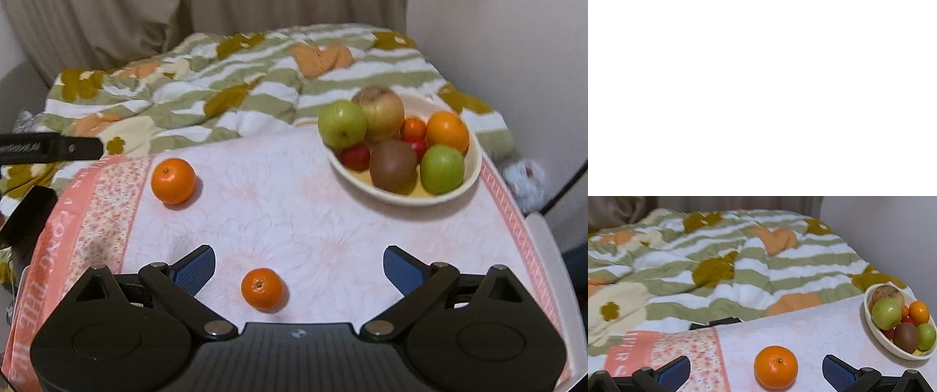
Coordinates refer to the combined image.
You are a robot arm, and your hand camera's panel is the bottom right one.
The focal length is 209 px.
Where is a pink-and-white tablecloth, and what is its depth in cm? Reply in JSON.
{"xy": [812, 334], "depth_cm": 33.7}
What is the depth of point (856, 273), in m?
0.780
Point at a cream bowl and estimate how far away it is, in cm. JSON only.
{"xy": [878, 334], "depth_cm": 30.9}
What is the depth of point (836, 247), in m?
0.901
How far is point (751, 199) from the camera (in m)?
1.251
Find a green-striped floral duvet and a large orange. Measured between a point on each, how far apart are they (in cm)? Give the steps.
Green-striped floral duvet: pixel (701, 264), depth ~ 72.1 cm
Large orange: pixel (775, 367), depth ~ 24.6 cm
Offset in the image plane ~ 32.4 cm
Depth offset = 72.1 - 24.6 = 47.5 cm
Straight-line distance = sqrt(offset in the image plane**2 + depth offset**2) = sqrt(32.4**2 + 47.5**2) = 57.5 cm
